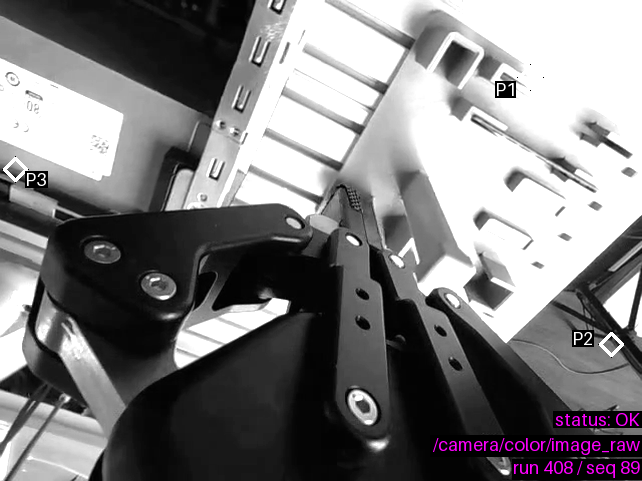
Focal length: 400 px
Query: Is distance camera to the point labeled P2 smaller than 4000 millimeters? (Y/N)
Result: Y
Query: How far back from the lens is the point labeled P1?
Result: 317 millimeters
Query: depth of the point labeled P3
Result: 215 millimeters
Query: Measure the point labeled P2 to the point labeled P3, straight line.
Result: 2002 millimeters
